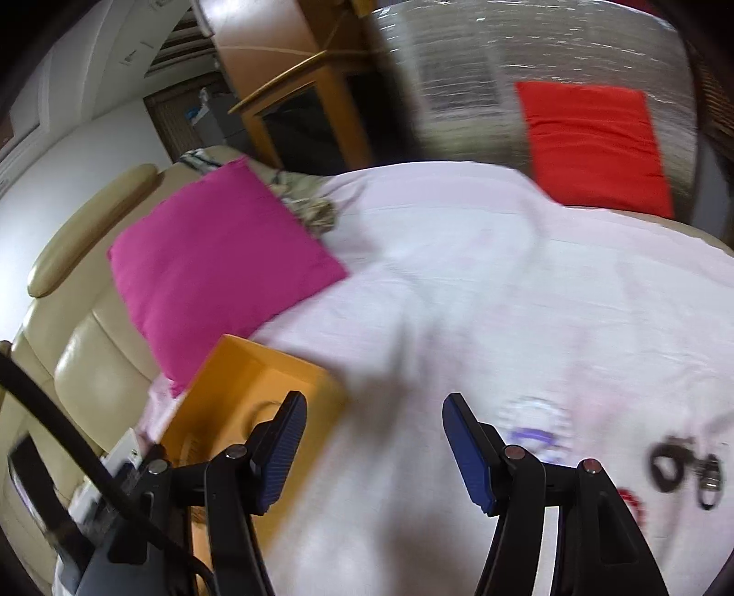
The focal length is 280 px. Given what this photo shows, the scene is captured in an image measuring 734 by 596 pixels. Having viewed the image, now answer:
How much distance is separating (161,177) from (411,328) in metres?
0.823

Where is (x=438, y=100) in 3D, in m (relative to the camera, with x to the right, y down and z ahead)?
(0.207, -0.684, 0.649)

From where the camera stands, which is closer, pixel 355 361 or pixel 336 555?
pixel 336 555

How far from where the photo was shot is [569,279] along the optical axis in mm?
299

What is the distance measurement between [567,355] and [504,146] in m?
0.753

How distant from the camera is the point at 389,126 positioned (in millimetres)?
754

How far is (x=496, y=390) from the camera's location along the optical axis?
0.240 metres

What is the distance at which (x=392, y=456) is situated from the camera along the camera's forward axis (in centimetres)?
22.9

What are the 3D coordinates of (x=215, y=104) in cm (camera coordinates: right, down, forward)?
(-222.3, -310.6, 264.0)

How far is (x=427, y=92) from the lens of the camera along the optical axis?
0.641 metres

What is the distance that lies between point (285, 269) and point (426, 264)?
0.225 m

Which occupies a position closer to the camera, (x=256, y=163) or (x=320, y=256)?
(x=320, y=256)

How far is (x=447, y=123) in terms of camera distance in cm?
70.1

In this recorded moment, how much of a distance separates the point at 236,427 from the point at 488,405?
0.287 metres

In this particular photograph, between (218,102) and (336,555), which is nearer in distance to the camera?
(336,555)

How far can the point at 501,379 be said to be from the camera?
0.808ft

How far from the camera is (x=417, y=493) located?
20.0 cm
